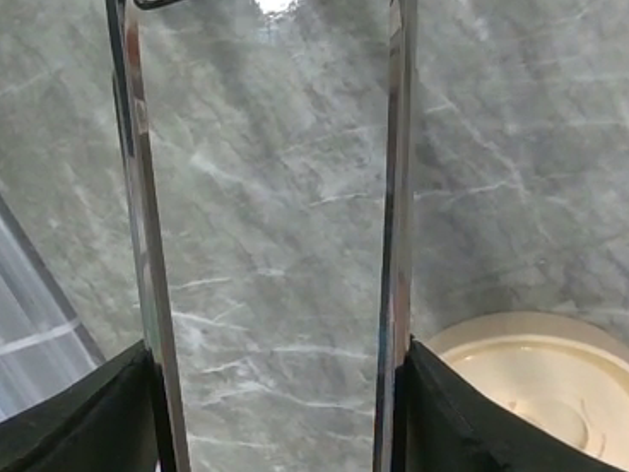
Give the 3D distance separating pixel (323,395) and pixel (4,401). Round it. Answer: roughly 7 inches
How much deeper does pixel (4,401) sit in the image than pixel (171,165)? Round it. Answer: Estimated 3 inches.
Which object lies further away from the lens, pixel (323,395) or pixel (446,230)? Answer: It's pixel (323,395).
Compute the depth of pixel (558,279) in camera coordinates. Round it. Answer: 10 inches from the camera.
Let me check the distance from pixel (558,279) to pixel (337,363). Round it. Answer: It comes to 4 inches.
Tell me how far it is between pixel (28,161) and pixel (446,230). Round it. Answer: Around 7 inches.
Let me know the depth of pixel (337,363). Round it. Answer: 11 inches or so.
